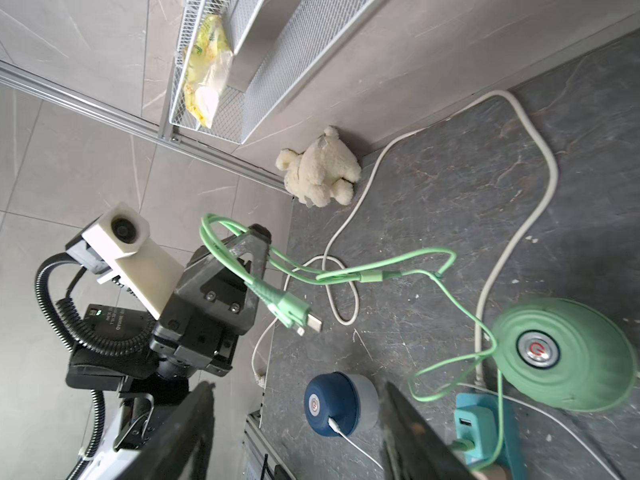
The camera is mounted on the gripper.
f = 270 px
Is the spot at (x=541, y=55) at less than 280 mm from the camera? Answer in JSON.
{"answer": false}
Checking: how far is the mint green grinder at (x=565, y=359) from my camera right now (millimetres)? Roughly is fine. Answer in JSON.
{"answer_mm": 222}
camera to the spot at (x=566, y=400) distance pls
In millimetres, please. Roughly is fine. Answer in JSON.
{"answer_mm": 219}
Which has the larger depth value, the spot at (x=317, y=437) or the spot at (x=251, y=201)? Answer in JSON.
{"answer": "spot at (x=251, y=201)"}
